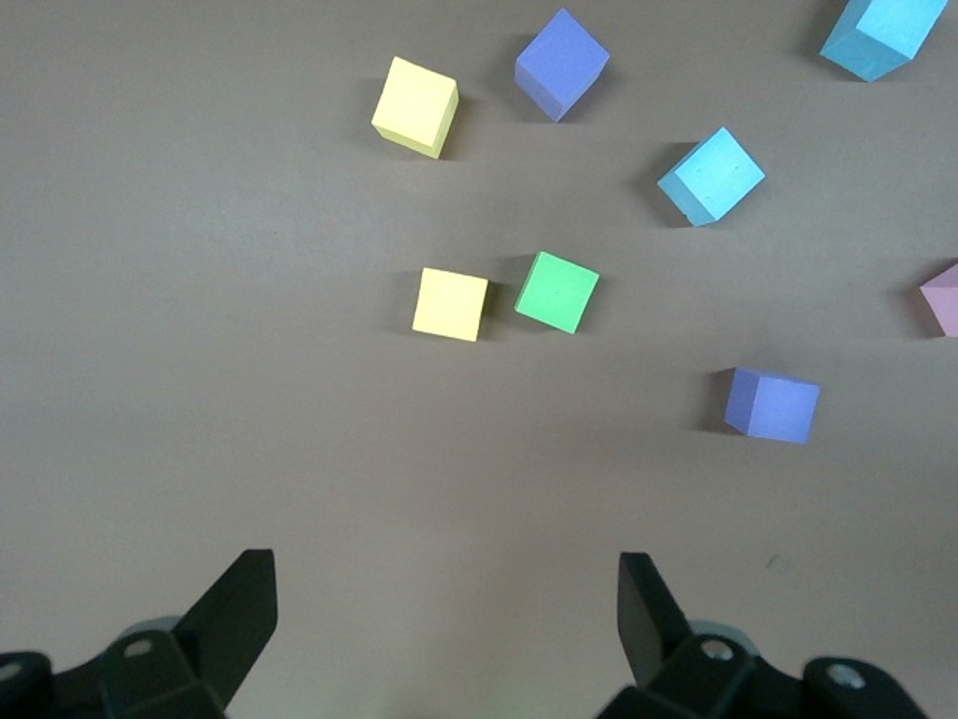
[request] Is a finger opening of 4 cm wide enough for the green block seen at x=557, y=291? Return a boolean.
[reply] False
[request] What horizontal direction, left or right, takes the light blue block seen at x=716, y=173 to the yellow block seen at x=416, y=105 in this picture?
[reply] left
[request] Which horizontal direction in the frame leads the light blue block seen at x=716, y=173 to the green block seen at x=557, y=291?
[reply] left
